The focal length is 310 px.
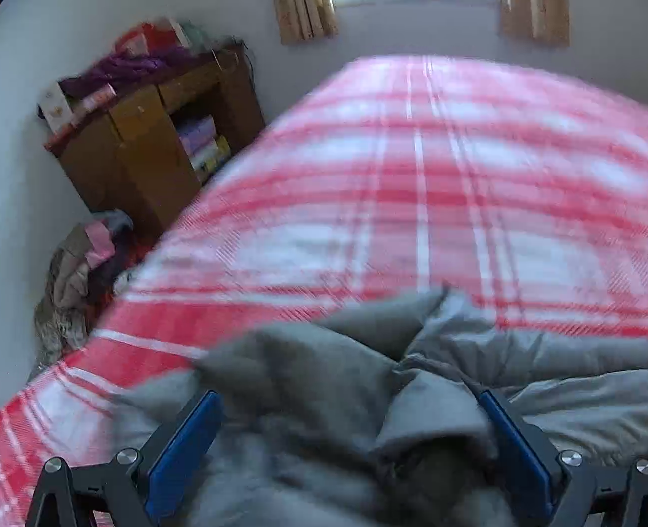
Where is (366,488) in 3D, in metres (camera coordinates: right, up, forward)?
(0.013, -0.075, 0.083)

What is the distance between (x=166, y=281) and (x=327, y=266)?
0.131m

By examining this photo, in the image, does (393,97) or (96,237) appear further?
(96,237)

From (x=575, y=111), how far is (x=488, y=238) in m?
0.470

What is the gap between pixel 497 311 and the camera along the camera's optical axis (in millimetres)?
140

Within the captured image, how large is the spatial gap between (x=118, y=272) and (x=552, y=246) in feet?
4.568

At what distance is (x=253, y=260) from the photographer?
20.4 cm

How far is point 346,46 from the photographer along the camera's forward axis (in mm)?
1392

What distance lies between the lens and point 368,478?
3.40 inches

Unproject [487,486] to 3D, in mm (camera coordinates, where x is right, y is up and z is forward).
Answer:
(50, -68, 67)

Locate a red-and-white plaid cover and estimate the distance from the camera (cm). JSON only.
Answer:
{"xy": [443, 183], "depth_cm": 22.7}

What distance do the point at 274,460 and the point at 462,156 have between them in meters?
0.281

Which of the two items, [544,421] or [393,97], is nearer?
[544,421]

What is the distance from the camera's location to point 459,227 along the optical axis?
18.9cm

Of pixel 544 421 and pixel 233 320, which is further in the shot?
pixel 233 320

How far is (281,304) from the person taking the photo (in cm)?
17.2

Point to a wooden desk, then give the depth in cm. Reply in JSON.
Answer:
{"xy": [154, 124], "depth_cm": 103.9}

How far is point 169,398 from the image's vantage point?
112mm

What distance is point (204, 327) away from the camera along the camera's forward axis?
0.572 ft

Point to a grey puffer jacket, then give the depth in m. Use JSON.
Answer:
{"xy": [323, 482], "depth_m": 0.088}
